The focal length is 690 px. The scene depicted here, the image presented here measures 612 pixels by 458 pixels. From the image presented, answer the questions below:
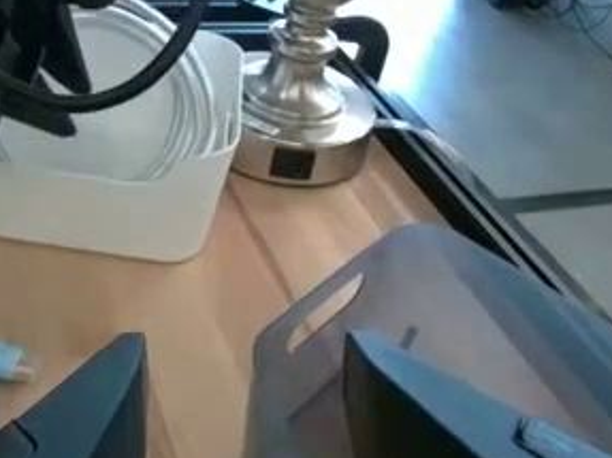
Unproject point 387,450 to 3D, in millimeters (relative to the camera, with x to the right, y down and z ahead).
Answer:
(11, 31, 99)

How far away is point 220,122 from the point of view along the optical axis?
1.342ft

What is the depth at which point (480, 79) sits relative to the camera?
278.4cm

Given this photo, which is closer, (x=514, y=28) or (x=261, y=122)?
(x=261, y=122)

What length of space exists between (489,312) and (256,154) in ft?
0.631

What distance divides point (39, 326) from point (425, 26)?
2942mm

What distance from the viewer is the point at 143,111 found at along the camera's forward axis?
392mm

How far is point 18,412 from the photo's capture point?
292mm

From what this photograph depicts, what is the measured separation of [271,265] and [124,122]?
4.64 inches

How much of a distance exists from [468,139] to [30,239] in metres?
2.164

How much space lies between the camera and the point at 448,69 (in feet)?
9.166

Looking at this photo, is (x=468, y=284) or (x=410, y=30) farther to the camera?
(x=410, y=30)

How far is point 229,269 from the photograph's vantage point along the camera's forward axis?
0.398m

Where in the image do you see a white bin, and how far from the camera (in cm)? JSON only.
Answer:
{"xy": [75, 209], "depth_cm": 35.4}

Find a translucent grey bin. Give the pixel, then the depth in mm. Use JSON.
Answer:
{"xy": [519, 373], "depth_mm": 339}

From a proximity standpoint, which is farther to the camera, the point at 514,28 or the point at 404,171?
the point at 514,28

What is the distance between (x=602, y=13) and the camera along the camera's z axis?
3471 mm

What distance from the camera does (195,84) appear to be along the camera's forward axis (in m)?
0.408

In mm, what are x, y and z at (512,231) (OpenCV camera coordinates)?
(129, 2, 468)
